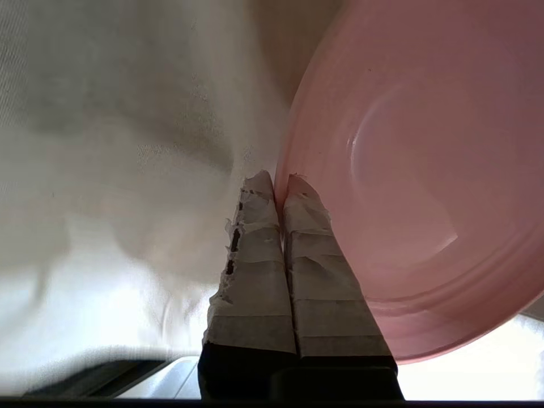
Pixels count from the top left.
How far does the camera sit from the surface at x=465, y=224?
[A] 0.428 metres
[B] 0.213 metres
B
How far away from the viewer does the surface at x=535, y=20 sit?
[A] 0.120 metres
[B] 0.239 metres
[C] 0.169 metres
C
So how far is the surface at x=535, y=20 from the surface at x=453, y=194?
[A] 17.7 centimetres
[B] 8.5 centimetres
B
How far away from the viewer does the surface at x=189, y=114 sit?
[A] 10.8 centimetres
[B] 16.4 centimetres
B
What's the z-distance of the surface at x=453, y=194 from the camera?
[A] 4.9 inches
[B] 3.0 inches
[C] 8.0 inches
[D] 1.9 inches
C
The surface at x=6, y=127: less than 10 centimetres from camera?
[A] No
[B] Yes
A
